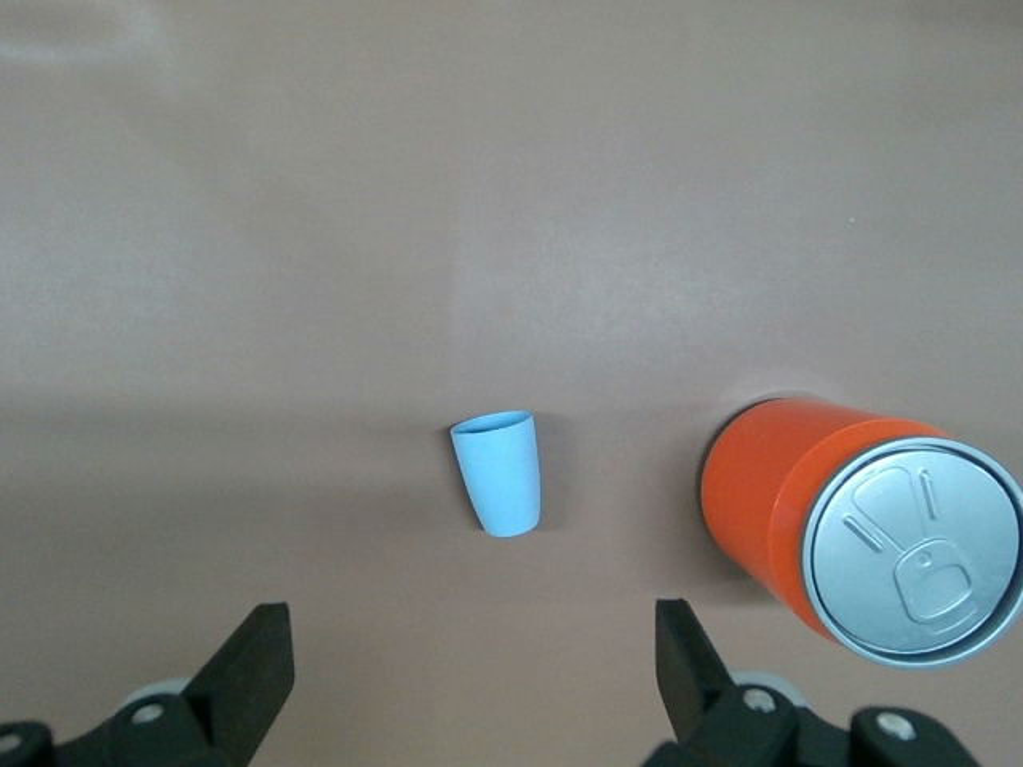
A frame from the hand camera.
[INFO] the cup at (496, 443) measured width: 7.0 cm.
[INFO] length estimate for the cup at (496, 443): 11.8 cm.
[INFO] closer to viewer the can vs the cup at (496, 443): The can.
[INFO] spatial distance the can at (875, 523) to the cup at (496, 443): 29.9 cm.
